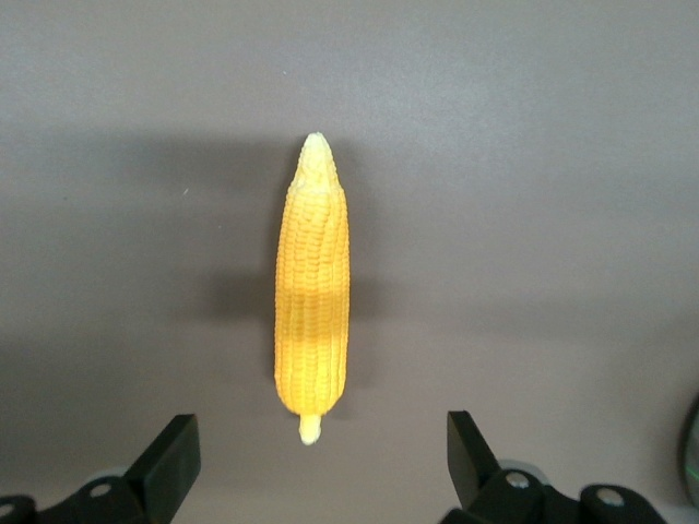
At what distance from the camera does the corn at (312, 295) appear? 0.246 meters
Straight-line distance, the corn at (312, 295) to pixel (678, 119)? 0.255 meters
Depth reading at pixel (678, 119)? 0.265 meters
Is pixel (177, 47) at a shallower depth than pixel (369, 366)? yes
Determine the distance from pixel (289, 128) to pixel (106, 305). 0.177 meters
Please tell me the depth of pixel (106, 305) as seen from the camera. 0.292 meters
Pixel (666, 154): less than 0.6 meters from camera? yes
